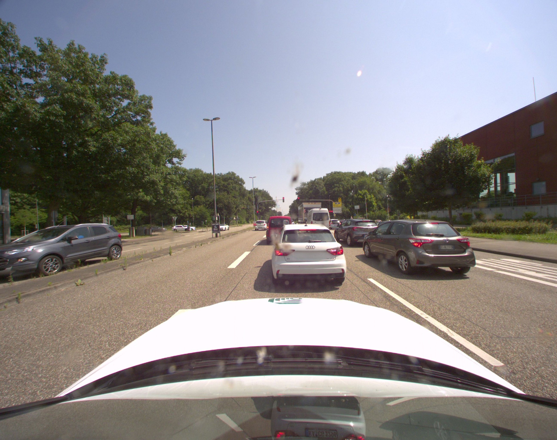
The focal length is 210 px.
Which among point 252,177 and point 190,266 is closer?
point 190,266

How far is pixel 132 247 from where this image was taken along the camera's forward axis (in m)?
10.2

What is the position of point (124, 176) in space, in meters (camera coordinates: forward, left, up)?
(19.49, 14.78, 3.94)

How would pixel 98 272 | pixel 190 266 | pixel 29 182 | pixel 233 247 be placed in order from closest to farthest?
1. pixel 98 272
2. pixel 190 266
3. pixel 233 247
4. pixel 29 182

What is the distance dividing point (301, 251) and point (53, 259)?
8430 millimetres

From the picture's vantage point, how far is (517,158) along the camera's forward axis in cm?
2262

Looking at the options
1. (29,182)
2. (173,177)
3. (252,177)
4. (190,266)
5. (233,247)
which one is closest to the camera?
(190,266)

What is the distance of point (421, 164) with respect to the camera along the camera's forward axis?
759 inches

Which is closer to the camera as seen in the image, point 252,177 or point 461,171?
point 461,171

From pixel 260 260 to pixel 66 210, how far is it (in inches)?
1252

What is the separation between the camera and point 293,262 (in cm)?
450

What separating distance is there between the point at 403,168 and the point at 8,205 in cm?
3961

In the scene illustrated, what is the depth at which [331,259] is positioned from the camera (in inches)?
180

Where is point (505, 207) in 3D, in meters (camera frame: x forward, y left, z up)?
(22.60, -24.14, 1.26)

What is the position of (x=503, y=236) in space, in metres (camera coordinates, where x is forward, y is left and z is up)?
(11.73, -12.47, -1.00)

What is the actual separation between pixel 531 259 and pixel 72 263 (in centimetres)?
1642

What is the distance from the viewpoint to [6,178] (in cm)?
1436

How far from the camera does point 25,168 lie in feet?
46.3

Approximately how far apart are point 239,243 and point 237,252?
390 centimetres

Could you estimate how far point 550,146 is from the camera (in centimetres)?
1988

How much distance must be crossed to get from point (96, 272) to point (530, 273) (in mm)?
11725

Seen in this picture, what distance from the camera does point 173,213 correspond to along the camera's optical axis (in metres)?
76.0

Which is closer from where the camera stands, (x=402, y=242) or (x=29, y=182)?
(x=402, y=242)
